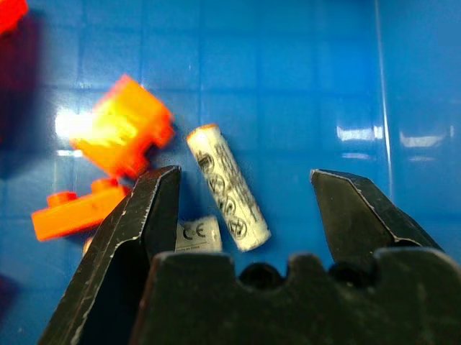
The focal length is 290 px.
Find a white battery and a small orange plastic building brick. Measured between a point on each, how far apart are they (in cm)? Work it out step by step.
White battery: at (245, 222), depth: about 10.0 cm
Small orange plastic building brick: at (69, 215), depth: about 9.0 cm
Offset in the image plane: about 5.7 cm
Depth offset = 10.0 - 9.0 = 1.0 cm
Total distance = sqrt(offset in the image plane^2 + depth offset^2) = sqrt(5.7^2 + 1.0^2) = 5.8 cm
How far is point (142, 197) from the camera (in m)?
0.086
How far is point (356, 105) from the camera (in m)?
0.123
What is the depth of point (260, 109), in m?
0.120
